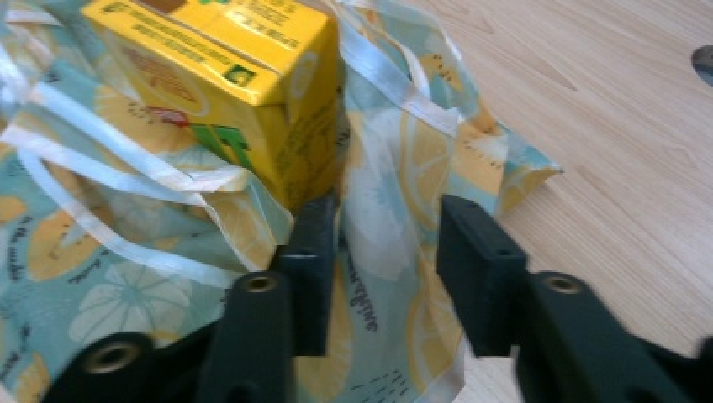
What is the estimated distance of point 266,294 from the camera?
0.211ft

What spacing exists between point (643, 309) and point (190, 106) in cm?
22.2

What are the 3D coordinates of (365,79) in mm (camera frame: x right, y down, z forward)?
(3, -34, 101)

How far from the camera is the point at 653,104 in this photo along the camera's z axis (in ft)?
0.791

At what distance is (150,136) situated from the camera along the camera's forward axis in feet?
0.421

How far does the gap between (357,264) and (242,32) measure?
7.2 centimetres

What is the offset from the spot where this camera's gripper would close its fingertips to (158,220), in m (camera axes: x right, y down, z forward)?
(-0.100, 0.003, 0.057)

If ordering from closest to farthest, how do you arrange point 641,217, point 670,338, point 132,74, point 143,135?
point 132,74 < point 143,135 < point 670,338 < point 641,217

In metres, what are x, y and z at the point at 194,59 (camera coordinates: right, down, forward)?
(-0.043, -0.038, 0.097)

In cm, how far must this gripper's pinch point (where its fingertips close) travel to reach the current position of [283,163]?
3.5

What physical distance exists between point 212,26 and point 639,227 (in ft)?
0.754

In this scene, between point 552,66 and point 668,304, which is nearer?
point 668,304

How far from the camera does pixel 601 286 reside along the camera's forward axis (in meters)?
0.185

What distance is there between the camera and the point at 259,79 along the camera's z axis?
0.317 ft

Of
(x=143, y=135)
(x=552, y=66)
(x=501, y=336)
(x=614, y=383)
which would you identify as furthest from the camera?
(x=552, y=66)

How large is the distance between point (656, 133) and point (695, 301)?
0.351ft

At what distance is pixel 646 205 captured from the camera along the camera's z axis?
20.7 centimetres

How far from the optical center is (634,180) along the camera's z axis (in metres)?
0.214

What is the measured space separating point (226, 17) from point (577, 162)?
207 mm

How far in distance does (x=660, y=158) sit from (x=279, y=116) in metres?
0.238

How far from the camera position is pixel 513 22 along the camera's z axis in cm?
27.0

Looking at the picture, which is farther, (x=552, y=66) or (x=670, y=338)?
(x=552, y=66)

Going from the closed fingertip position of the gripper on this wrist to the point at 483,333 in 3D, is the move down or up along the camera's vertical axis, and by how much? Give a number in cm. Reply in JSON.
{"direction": "down", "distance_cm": 2.1}

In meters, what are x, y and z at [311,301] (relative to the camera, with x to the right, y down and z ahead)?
(-0.009, 0.021, 0.075)

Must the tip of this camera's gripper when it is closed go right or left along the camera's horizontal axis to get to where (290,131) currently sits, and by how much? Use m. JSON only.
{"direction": "left", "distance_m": 0.030}

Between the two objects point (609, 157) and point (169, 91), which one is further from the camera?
point (609, 157)

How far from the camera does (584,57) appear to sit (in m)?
0.258
